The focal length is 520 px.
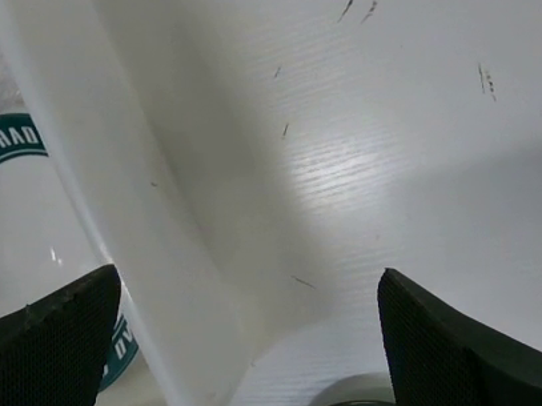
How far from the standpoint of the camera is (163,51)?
35.1 cm

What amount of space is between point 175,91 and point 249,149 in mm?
67

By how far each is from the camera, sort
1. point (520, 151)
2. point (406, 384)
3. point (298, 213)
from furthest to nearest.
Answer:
point (298, 213), point (520, 151), point (406, 384)

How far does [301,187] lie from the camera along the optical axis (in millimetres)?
326

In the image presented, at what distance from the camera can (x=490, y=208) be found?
285mm

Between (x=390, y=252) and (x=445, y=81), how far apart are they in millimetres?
101

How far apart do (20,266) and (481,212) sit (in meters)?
0.326

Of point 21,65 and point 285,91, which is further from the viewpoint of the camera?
point 285,91

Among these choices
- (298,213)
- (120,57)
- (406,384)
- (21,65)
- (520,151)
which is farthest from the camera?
(120,57)

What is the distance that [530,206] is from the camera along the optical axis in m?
0.277

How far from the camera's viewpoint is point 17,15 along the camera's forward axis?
0.823 feet

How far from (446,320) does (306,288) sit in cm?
23.1

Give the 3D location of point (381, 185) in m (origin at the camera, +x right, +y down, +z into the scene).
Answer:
(0.065, -0.010, 0.307)

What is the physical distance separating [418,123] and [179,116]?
0.512 feet

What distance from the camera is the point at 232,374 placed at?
30.3 centimetres

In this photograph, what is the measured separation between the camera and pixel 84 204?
236 mm

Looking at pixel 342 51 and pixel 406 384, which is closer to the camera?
pixel 406 384

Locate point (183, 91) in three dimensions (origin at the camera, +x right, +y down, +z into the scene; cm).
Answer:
(-5.9, -7.4, 34.9)

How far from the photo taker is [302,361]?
34.0 centimetres

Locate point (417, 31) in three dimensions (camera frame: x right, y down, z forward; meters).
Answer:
(0.080, -0.094, 0.288)

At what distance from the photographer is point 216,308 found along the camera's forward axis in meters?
0.329

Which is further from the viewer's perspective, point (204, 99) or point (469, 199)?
point (204, 99)

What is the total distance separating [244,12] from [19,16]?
0.131 m
